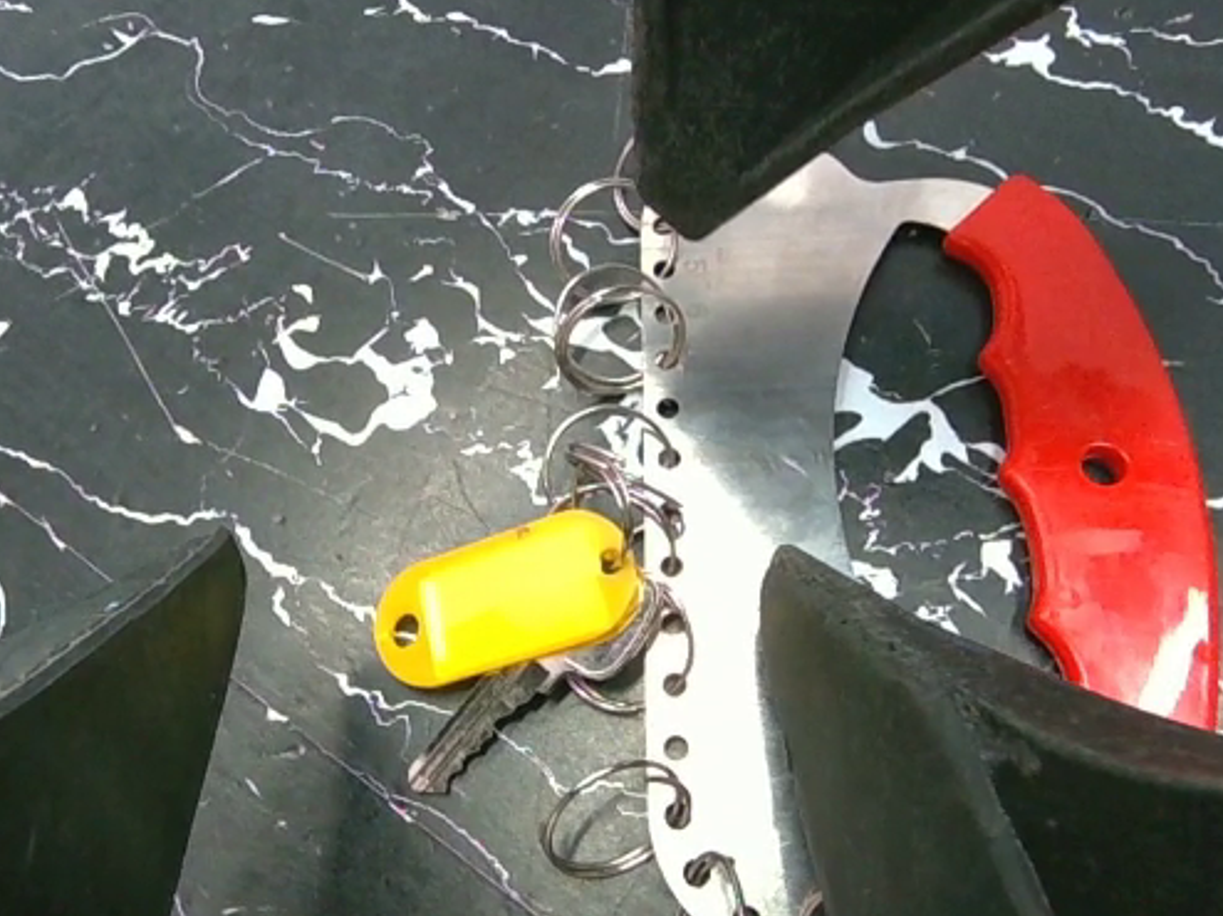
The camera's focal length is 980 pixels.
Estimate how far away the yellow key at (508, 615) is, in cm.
17.1
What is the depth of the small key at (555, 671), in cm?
16.5
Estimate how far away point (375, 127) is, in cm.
22.5
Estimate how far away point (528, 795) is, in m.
0.160
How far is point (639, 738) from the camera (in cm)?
16.1
